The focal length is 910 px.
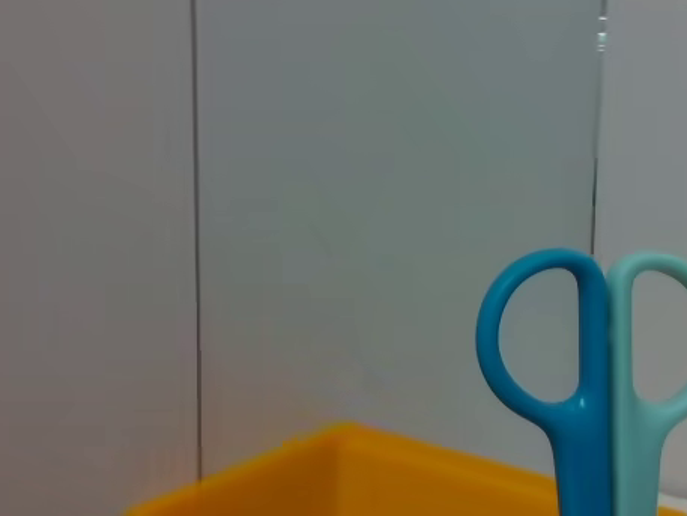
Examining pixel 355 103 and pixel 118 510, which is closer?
pixel 118 510

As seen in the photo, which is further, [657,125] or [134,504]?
[657,125]

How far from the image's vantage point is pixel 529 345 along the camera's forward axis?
0.749 m

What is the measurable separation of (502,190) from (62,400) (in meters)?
0.347

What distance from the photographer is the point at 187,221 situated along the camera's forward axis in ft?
1.317

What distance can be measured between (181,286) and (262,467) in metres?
0.095

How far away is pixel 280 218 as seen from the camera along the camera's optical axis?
0.447 meters

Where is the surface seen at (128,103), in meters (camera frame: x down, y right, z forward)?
(-0.063, -0.086, 0.373)

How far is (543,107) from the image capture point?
0.651 m

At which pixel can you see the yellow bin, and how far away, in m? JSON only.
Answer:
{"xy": [366, 503], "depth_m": 0.465}

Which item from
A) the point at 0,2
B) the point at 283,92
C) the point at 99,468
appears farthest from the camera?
the point at 283,92

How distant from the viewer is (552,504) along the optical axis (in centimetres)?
40.3

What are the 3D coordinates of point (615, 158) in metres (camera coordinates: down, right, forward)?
(-0.077, 0.212, 0.704)

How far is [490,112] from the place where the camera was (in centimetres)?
59.1

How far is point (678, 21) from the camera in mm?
663

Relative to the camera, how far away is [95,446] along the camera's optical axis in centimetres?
37.4

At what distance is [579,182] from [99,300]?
0.449m

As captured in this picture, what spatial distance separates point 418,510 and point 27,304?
21.1 cm
